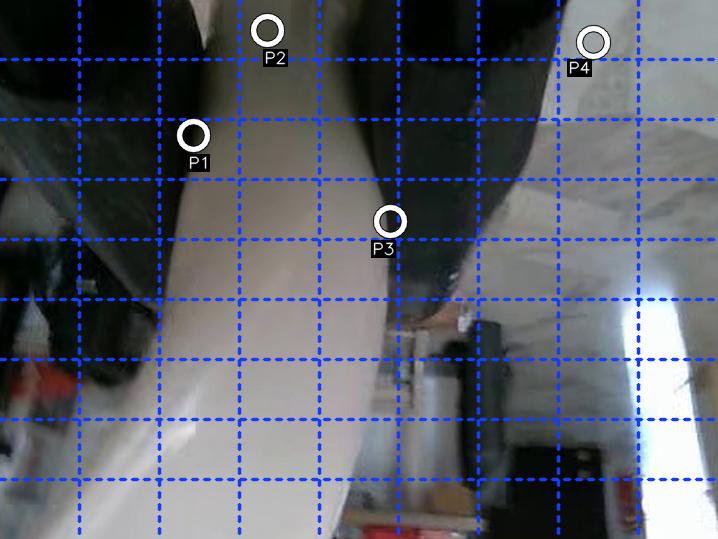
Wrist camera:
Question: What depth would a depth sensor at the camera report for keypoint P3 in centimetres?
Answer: I'd say 6.8 centimetres.

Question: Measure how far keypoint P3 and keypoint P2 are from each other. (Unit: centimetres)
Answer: Around 2.5 centimetres, point to point.

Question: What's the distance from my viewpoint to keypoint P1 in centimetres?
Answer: Its depth is about 6.7 centimetres.

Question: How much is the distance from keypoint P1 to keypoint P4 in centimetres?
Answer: That's roughly 107.5 centimetres.

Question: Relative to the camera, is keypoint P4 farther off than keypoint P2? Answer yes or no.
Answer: Yes

